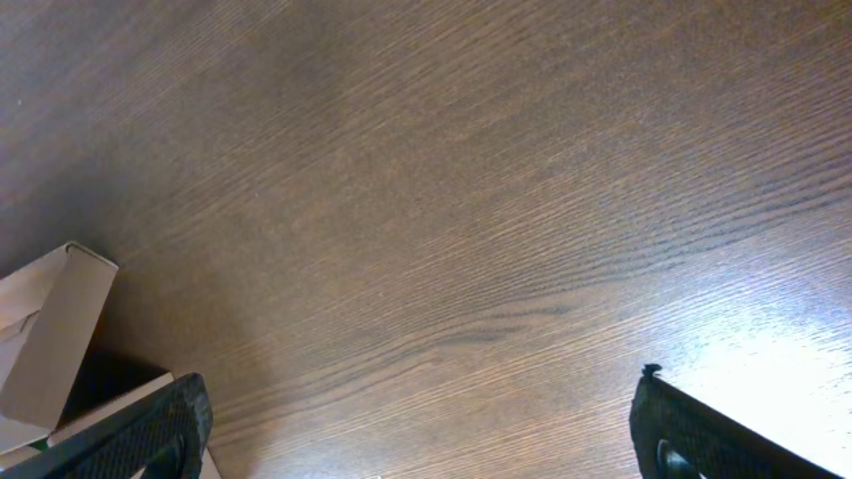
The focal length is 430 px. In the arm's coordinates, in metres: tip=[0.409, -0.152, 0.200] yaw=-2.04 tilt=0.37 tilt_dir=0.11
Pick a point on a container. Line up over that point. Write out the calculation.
Container: at (48, 331)
Where the gripper would land: (487, 253)
Offset right in the image ≈ -0.291 m
Offset up in the image ≈ -0.053 m
Image right, in the arm's axes = (cos(yaw), sin(yaw)) = (cos(-2.04), sin(-2.04)) = (-0.452, -0.892)
Image up, in the arm's axes = (-sin(yaw), cos(yaw)) = (0.892, -0.452)
Move = offset right × image right + offset up × image up = -0.291 × (-0.452, -0.892) + (-0.053) × (0.892, -0.452) = (0.084, 0.284) m
Target = tip + move = (0.409, -0.152) + (0.084, 0.284) = (0.493, 0.132) m
Distance to move = √(0.084² + 0.284²) = 0.296 m
Lined up to begin with (within 0.02 m)? 0.296 ≥ 0.02, so no
